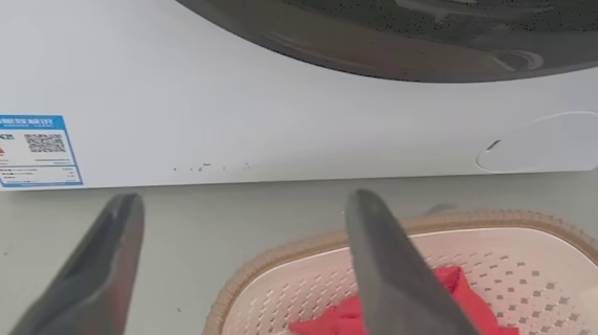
**Range to the point at [274, 273]?**
approximately 33.1 centimeters

**Measure the straight-line distance from the point at [274, 273] to the point at [51, 170].**
approximately 22.0 centimeters

**Checking: how far is the point at [310, 334] from the point at [387, 175]?**
approximately 18.1 centimeters

**Estimate the real-world distance between the point at [107, 128] and the point at [293, 320].**
approximately 21.2 centimeters

